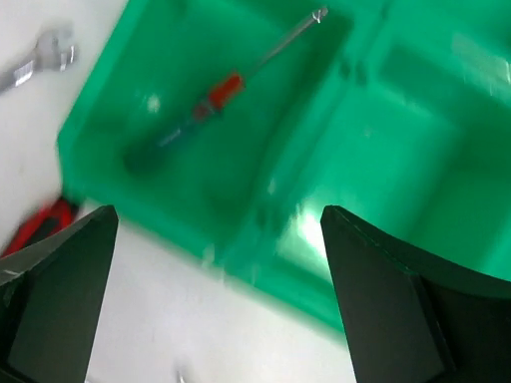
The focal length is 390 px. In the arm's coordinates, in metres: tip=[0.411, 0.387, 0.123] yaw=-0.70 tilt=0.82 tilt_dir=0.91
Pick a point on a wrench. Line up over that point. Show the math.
Wrench: at (53, 52)
Going straight down, the gripper lands at: (227, 183)
Gap right in the picture ≈ -0.122 m
Gap up in the picture ≈ 0.095 m
Picture right, in the arm's axes = (cos(yaw), sin(yaw)) = (cos(-0.70), sin(-0.70)) = (0.765, -0.644)
Picture up, in the arm's axes = (-sin(yaw), cos(yaw)) = (0.644, 0.765)
Move = gap right × picture right + gap up × picture up = -0.122 × (0.765, -0.644) + 0.095 × (0.644, 0.765) = (-0.032, 0.151) m
Target = tip + move = (0.411, 0.387) + (-0.032, 0.151) = (0.379, 0.538) m
Distance to move = √((-0.032)² + 0.151²) = 0.154 m
Lined up already (within 0.02 m)? 0.154 ≥ 0.02, so no
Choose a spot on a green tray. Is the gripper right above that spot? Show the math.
Green tray: at (394, 116)
Going straight down, the gripper lands at: (227, 183)
Gap right in the picture ≈ 0.118 m
Gap up in the picture ≈ 0.046 m
Picture right, in the arm's axes = (cos(yaw), sin(yaw)) = (cos(-0.70), sin(-0.70)) = (0.765, -0.644)
Picture up, in the arm's axes = (-sin(yaw), cos(yaw)) = (0.644, 0.765)
Move = gap right × picture right + gap up × picture up = 0.118 × (0.765, -0.644) + 0.046 × (0.644, 0.765) = (0.120, -0.041) m
Target = tip + move = (0.411, 0.387) + (0.120, -0.041) = (0.531, 0.346) m
Distance to move = √(0.120² + (-0.041)²) = 0.127 m
Lined up (within 0.02 m)? 0.127 ≥ 0.02, so no
